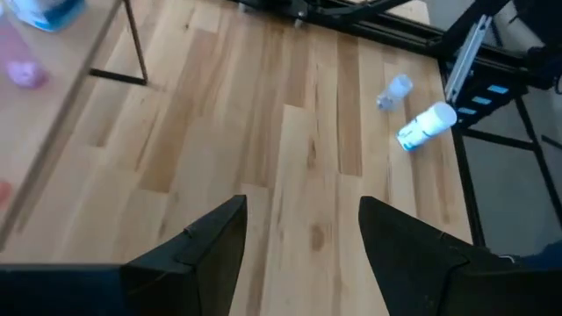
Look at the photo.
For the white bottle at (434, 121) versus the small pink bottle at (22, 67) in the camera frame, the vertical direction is down.
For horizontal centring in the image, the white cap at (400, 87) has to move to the left.
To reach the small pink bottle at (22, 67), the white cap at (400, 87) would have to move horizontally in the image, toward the left.
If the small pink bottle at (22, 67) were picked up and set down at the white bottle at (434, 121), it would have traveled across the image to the right.
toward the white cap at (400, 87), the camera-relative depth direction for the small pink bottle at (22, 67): farther
